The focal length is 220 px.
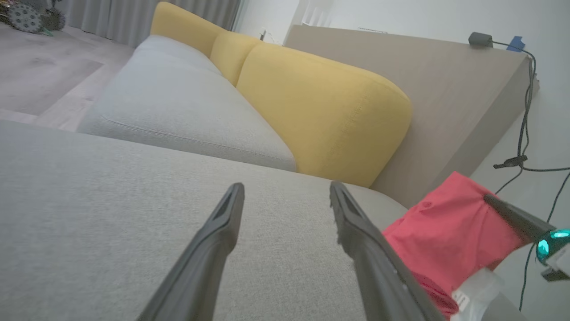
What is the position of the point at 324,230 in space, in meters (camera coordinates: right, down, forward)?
(0.060, 0.089, 0.326)

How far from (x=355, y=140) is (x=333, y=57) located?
76.5cm

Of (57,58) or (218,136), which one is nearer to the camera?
(218,136)

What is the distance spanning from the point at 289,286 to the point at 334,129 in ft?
1.773

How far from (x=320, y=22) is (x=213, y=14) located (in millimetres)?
2038

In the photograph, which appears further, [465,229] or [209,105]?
[209,105]

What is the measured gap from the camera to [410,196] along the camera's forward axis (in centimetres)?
76.0

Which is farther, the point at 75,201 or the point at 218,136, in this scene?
the point at 218,136

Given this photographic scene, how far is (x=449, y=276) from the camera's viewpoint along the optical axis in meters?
0.266

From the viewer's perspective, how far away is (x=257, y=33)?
2219 mm

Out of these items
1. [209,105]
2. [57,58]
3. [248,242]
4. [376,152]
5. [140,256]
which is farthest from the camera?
[57,58]

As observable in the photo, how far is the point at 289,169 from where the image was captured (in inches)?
27.89

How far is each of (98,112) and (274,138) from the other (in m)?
0.478

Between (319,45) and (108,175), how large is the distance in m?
1.411

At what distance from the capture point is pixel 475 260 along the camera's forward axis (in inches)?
10.71

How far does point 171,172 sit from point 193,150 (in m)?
0.235

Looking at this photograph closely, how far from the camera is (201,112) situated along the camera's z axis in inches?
24.07

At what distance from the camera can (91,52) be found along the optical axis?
6.104 feet

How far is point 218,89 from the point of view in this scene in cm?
97.0

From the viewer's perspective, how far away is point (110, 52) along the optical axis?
2135mm

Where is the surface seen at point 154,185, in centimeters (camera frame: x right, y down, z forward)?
(-15.8, 1.8, 26.3)

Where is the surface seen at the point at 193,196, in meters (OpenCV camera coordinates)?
(-0.114, 0.033, 0.272)

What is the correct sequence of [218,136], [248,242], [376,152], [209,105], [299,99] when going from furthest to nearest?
[299,99], [376,152], [209,105], [218,136], [248,242]
